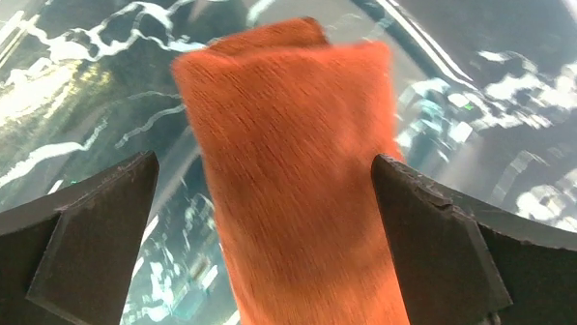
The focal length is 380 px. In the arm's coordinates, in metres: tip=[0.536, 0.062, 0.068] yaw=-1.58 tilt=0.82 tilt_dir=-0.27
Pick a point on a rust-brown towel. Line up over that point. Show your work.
Rust-brown towel: pixel (290, 111)
Spot straight below the gripper: (264, 166)
Offset right in the picture ≈ 0.007 m
Offset up in the picture ≈ 0.022 m
Picture right, in the arm's axes = (cos(yaw), sin(yaw)) = (cos(-1.58), sin(-1.58)) = (-0.009, -1.000)
Picture up, in the arm's axes = (-sin(yaw), cos(yaw)) = (1.000, -0.009)
Move = offset right × picture right + offset up × picture up = 0.007 × (-0.009, -1.000) + 0.022 × (1.000, -0.009) = (0.022, -0.007) m
New position = tip + move = (0.536, 0.062) + (0.022, -0.007) = (0.558, 0.055) m
Distance to move = √(0.022² + (-0.007)²) = 0.023 m
Lined up already (within 0.02 m)? 0.023 ≥ 0.02, so no
